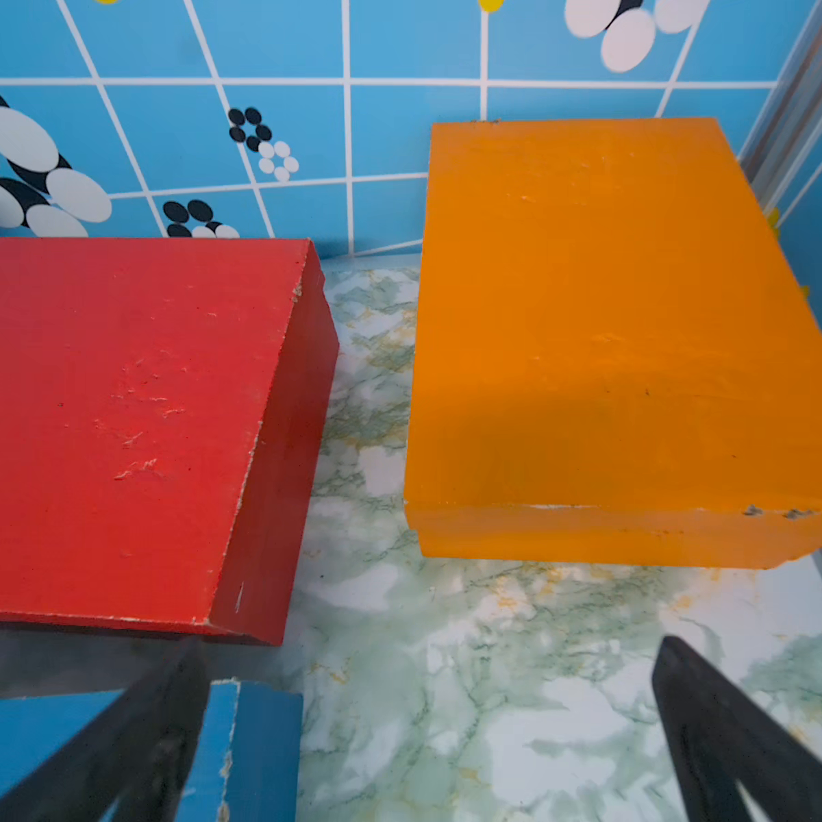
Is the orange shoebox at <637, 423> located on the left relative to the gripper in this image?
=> No
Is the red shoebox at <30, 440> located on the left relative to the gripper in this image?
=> Yes
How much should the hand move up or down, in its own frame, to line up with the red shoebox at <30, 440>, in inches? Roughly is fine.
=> Down: 2 inches
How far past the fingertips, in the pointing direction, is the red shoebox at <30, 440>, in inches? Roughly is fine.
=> About 6 inches
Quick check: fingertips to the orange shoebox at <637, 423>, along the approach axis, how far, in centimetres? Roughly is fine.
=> About 16 centimetres
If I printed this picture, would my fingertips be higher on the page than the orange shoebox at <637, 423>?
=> No
